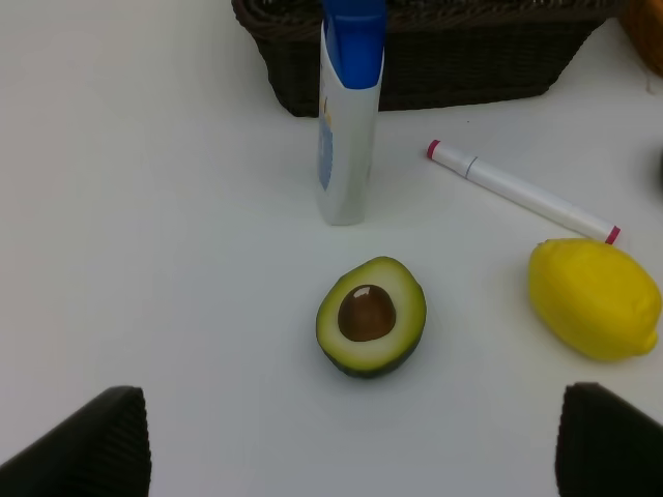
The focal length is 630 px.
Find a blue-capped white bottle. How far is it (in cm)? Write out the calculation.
Pixel: (348, 108)
Edges: (319, 110), (377, 113)
Size in the image = sqrt((377 - 319)**2 + (113 - 110)**2) = 58 px
Actual size ~ 3.7 cm
Depth = focal length * actual size / size in the image = 630 * 3.7 / 58 = 40.2 cm
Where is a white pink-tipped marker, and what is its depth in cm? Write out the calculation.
Pixel: (520, 191)
Edges: (428, 147), (614, 238)
Size in the image = sqrt((614 - 428)**2 + (238 - 147)**2) = 207 px
Actual size ~ 15.5 cm
Depth = focal length * actual size / size in the image = 630 * 15.5 / 207 = 47.2 cm
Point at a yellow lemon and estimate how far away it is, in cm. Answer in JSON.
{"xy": [594, 297], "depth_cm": 37.6}
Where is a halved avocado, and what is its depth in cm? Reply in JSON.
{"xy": [371, 317], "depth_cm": 37.8}
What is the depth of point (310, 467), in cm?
36.5
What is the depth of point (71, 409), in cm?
37.9
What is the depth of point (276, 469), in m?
0.364
